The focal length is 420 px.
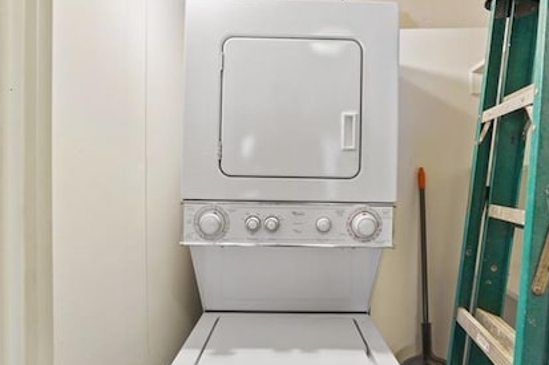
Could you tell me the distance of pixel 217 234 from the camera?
1554 millimetres

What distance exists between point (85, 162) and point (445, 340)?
186 cm

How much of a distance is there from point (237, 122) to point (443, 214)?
3.80ft

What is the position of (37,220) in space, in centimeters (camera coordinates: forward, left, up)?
(76, 41, -7)

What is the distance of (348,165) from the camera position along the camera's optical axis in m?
1.53

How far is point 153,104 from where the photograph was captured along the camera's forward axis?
154 centimetres

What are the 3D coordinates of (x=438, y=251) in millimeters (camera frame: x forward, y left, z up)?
(2045, -810, -340)

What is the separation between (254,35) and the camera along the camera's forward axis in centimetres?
154

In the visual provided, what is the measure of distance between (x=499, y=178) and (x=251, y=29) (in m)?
1.03

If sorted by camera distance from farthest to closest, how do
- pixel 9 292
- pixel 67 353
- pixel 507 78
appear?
pixel 507 78, pixel 67 353, pixel 9 292

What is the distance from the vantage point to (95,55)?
1.05 metres

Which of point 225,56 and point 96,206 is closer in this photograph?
point 96,206

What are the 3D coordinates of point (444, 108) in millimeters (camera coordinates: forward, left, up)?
(2034, -845, 370)

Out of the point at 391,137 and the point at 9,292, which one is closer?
the point at 9,292

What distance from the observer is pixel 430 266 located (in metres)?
2.04

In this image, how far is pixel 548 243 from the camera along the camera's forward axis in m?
1.03

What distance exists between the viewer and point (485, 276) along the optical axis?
1.43m

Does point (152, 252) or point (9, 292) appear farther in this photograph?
point (152, 252)

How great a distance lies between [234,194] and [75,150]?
677 millimetres

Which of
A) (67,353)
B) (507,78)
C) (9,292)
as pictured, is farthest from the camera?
(507,78)

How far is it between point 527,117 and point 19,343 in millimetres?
1531

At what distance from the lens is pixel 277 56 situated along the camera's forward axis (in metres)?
1.53

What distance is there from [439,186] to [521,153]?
0.67m
